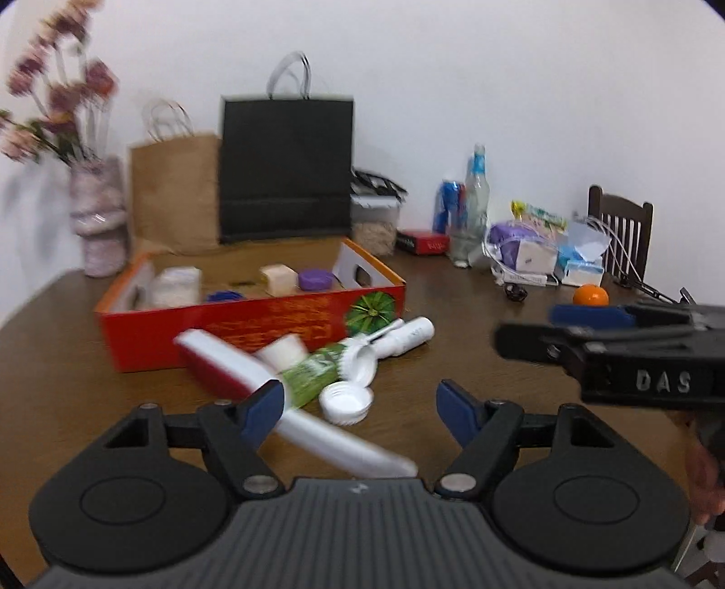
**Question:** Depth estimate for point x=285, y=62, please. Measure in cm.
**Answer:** 57.5 cm.

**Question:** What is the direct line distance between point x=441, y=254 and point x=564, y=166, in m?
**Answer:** 0.559 m.

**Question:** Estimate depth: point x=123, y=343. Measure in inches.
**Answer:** 10.8 in.

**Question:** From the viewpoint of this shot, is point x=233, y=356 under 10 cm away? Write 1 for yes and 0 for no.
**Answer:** 0

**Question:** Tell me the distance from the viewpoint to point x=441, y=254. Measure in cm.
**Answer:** 74.9 cm.

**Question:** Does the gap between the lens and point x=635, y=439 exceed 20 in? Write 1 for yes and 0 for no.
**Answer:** 0

